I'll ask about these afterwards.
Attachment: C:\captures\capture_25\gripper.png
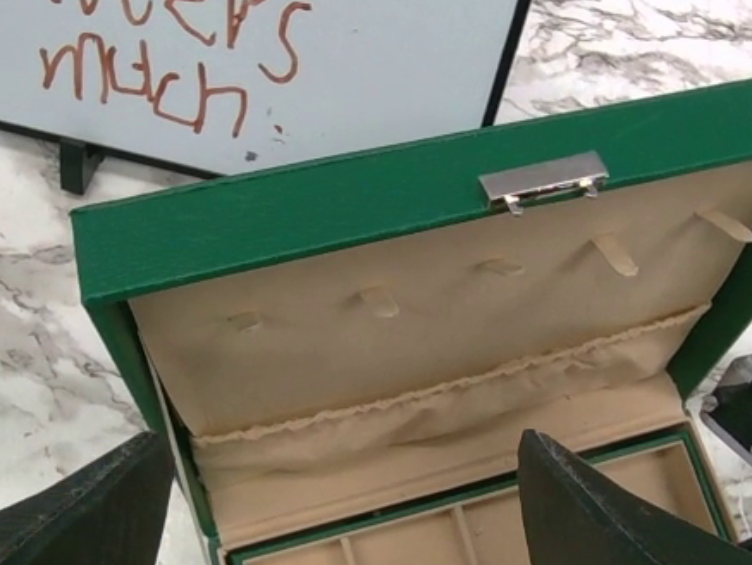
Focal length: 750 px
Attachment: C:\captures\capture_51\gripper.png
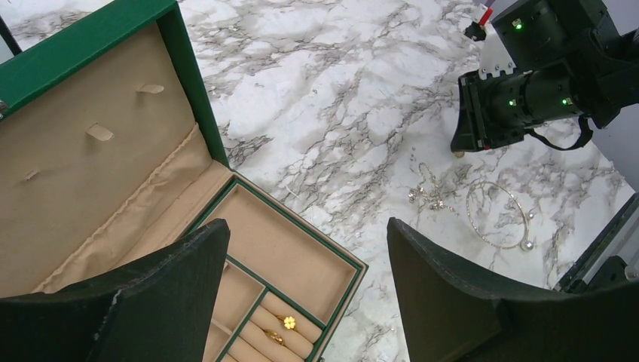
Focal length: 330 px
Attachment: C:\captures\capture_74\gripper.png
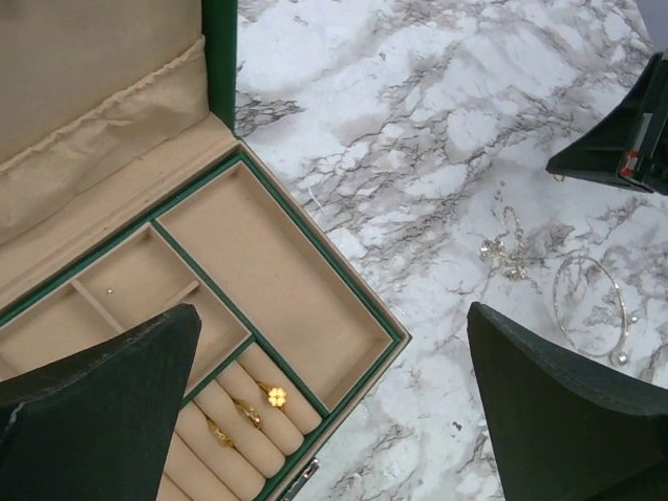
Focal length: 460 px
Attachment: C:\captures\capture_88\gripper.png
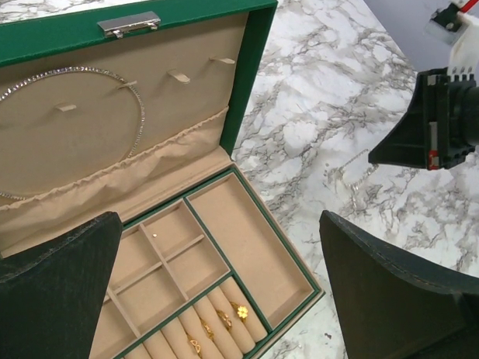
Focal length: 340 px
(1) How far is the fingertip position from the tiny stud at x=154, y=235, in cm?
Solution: 18.3 cm.
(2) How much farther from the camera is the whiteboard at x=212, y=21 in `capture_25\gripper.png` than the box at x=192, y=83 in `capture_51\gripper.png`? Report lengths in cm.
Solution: 11.3 cm.
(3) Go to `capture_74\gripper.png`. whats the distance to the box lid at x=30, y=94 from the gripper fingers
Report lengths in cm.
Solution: 14.2 cm.
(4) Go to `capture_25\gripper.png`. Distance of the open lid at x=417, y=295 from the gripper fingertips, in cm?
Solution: 9.9 cm.
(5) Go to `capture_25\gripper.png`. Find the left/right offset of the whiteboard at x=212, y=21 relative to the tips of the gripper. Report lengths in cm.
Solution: Left: 6.9 cm.
